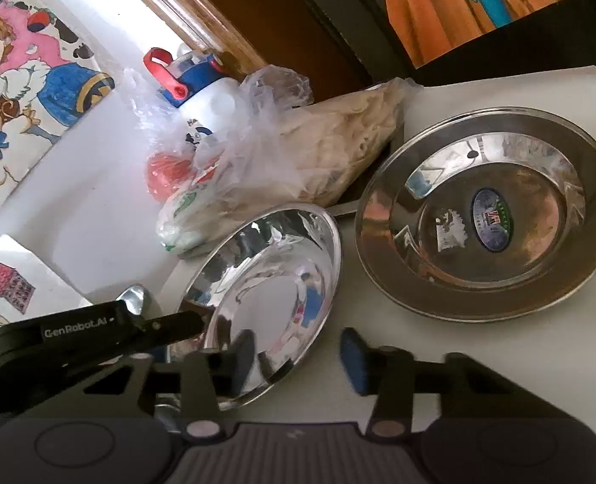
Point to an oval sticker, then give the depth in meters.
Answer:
(488,217), 0.163 meters

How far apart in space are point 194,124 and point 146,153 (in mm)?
100

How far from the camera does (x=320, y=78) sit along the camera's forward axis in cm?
47.9

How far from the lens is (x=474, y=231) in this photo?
0.164 m

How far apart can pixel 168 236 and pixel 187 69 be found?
22.1cm

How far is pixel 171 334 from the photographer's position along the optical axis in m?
0.184

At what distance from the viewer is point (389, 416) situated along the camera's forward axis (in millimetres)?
58

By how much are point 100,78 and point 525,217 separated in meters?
0.517

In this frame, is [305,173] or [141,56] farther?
[141,56]

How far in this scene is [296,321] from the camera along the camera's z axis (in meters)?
0.177

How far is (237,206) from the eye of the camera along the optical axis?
0.310m

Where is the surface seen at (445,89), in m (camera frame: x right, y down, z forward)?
(0.152, -0.160, 0.274)

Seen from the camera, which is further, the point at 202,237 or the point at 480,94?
the point at 202,237

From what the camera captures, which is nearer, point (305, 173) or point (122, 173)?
point (305, 173)

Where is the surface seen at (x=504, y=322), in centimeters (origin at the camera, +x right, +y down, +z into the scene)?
(9.7, 3.6, 12.1)

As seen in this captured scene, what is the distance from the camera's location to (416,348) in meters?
0.144

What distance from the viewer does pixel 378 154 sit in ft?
0.801

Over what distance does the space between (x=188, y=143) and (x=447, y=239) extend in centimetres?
31.4

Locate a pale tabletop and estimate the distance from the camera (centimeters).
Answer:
(378, 306), 17.6 centimeters
